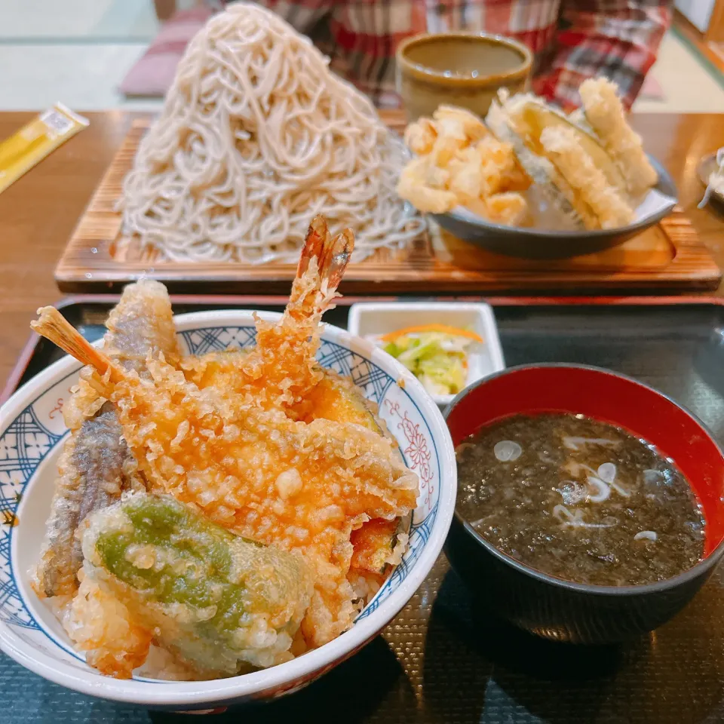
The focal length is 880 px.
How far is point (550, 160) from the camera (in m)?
0.532
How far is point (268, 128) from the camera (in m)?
0.600
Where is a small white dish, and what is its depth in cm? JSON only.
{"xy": [436, 315], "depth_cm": 50.3}
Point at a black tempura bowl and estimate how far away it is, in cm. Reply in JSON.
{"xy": [547, 237], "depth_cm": 51.6}
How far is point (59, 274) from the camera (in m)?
0.533
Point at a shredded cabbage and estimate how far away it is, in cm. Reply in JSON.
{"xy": [434, 359], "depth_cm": 48.8}
